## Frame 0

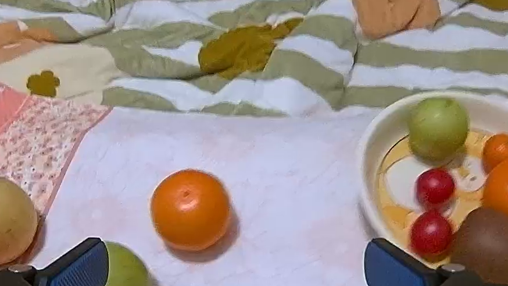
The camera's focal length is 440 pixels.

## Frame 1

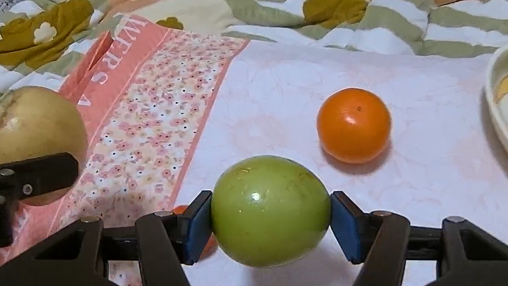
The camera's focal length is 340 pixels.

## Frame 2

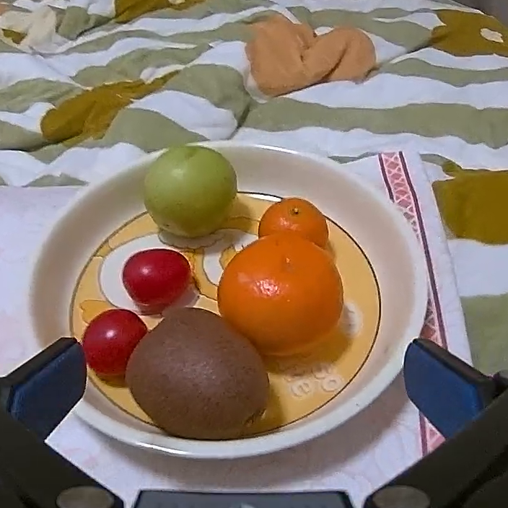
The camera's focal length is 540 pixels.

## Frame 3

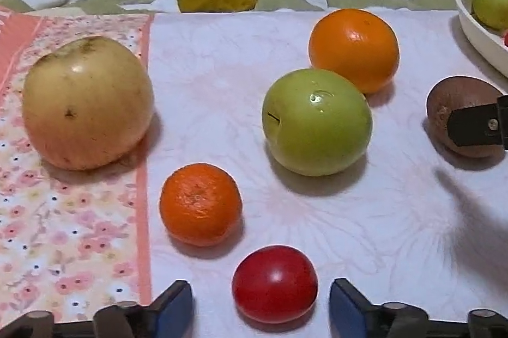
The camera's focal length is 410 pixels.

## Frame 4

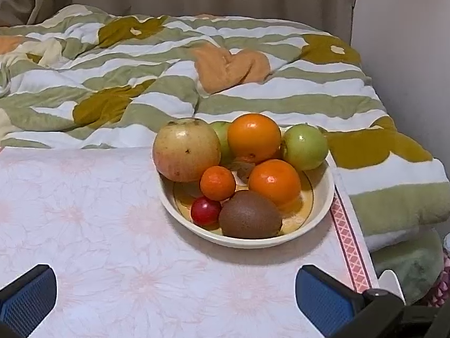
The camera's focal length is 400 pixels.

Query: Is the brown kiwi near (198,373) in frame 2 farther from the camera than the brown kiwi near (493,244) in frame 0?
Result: nope
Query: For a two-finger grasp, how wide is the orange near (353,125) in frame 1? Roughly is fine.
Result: about 57 mm
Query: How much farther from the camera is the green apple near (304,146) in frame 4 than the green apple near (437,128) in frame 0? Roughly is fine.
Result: 94 mm
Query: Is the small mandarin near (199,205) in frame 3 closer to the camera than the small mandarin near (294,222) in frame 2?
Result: yep
